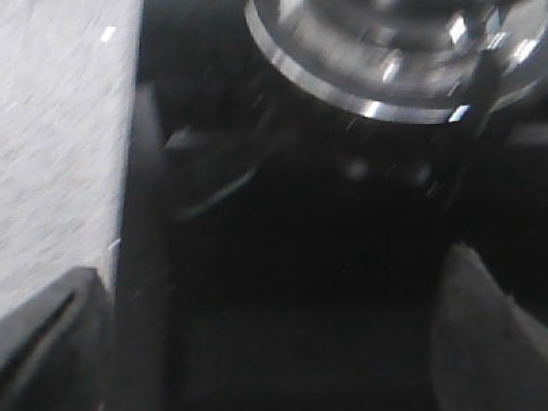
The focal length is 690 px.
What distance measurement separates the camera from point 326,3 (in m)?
0.350

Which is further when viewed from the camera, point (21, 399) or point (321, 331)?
point (321, 331)

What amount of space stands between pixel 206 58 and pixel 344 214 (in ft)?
0.383

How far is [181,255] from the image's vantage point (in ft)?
0.991

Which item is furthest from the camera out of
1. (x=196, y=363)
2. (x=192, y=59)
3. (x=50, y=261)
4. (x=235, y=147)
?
(x=192, y=59)

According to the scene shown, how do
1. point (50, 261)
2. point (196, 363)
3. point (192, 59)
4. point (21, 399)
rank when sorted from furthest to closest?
point (192, 59)
point (50, 261)
point (196, 363)
point (21, 399)

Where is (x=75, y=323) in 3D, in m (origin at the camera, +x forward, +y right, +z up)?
(0.098, -0.027, -0.016)

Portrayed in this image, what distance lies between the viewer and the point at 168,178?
32.3 centimetres

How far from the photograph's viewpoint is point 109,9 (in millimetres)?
382

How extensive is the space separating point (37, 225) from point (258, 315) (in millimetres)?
109

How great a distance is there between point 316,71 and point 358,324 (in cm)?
12.9

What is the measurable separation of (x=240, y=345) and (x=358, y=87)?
0.137 meters

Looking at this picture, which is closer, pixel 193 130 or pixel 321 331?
pixel 321 331

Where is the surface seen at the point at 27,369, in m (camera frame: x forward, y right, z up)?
(0.085, -0.030, -0.020)

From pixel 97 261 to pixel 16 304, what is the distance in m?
0.036

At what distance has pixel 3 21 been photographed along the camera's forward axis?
0.376 m

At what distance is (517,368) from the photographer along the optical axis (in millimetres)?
91

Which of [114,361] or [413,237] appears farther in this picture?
[413,237]

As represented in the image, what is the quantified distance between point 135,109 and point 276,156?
0.076 meters

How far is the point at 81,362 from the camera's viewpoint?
3.96 inches

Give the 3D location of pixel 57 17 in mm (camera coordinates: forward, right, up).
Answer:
(378, -119, 103)

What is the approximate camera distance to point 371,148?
1.080ft

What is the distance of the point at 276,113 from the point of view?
0.341 m
